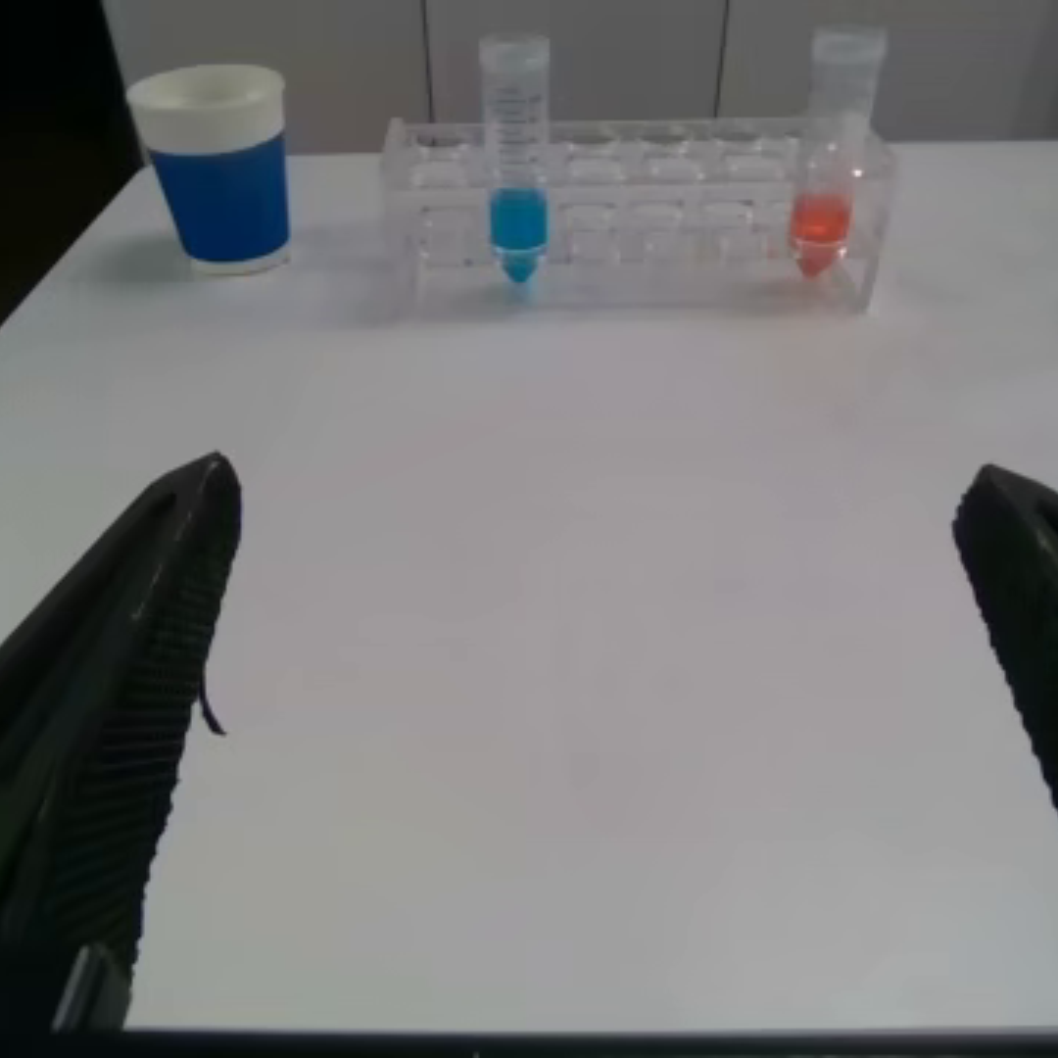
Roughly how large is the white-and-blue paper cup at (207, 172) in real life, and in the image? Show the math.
True size: about 10.8 cm
Opposite edges: (205, 65), (210, 271)
Size in pixels = sqrt((210 - 205)^2 + (271 - 65)^2) = 206 px
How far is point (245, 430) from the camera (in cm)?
40.1
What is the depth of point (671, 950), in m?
0.23
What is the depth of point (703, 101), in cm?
132.3
